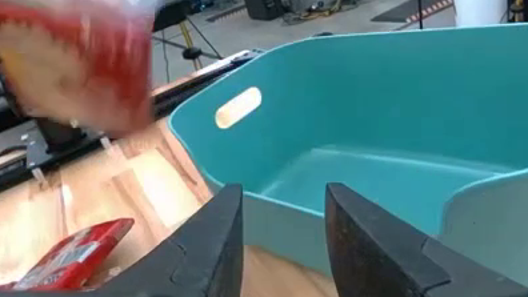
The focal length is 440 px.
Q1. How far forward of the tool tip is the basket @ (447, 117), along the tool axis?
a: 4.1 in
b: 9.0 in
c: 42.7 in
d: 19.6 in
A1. b

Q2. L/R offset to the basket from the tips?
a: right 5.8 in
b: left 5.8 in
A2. a

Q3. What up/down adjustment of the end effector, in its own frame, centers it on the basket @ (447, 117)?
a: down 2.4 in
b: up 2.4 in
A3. a

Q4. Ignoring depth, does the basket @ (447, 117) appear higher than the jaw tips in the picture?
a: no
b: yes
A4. b

